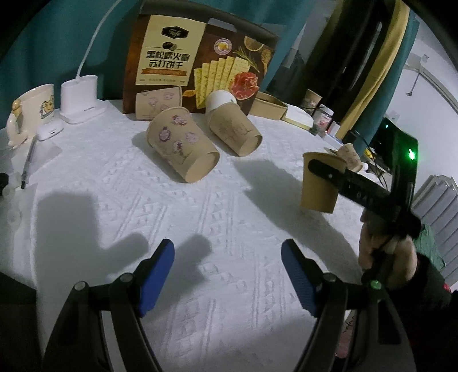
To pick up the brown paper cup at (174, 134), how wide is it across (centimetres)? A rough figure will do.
6

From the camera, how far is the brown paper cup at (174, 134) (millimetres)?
193

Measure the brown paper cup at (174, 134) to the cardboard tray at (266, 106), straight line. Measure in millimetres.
394

